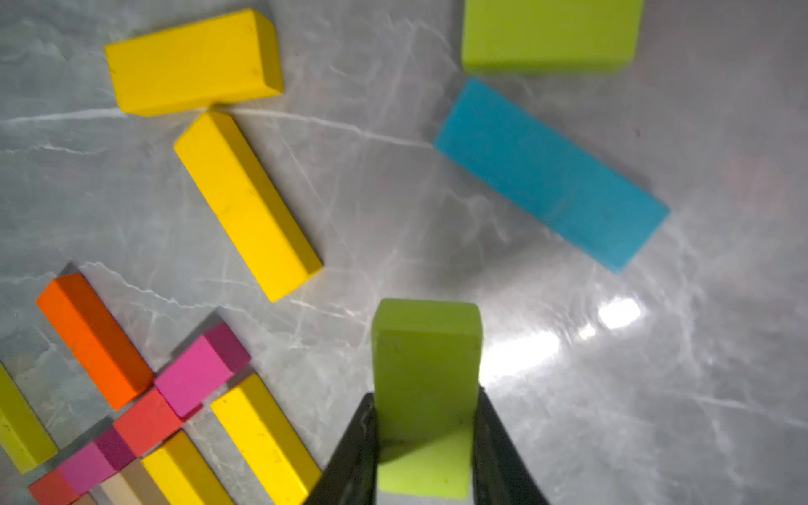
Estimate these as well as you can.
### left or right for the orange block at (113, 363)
Left.

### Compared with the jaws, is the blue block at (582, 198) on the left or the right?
Right.

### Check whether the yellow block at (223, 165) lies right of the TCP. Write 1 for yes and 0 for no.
0

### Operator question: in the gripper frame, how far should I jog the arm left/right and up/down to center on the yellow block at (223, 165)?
9.6 cm to the left, 5.9 cm up.

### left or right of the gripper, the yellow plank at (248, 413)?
Left.

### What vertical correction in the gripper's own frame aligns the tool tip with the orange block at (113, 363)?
6.3 cm down.

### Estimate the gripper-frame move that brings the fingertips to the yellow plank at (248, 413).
10.2 cm to the left, 7.3 cm down, 4.9 cm forward.

